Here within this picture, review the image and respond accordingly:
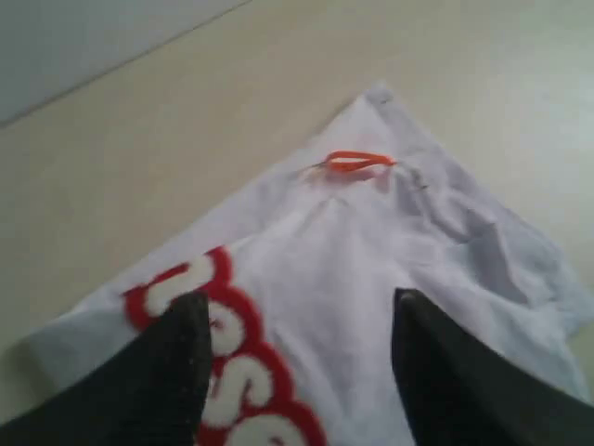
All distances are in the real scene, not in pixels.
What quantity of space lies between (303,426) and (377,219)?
15.2cm

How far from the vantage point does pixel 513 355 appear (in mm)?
312

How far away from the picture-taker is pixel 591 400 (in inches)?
12.42

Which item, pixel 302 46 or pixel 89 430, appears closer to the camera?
pixel 89 430

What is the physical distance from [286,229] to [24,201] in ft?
0.590

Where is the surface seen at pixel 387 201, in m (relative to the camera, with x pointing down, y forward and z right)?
(-0.001, 0.356, 0.072)

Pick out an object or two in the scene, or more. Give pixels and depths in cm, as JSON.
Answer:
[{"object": "logo", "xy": [244, 357], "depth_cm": 29.4}]

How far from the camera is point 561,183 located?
386 millimetres

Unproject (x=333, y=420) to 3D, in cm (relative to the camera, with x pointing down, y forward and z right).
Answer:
(13.6, 28.6, 2.4)

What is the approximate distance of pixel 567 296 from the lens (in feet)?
1.105

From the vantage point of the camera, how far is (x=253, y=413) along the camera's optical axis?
0.282m

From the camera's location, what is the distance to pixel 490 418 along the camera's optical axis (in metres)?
0.064

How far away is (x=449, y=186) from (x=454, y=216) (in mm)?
26

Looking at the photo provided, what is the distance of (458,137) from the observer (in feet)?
1.276

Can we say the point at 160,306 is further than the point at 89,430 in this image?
Yes

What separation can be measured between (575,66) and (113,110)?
0.419 metres

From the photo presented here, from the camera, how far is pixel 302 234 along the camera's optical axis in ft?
1.097
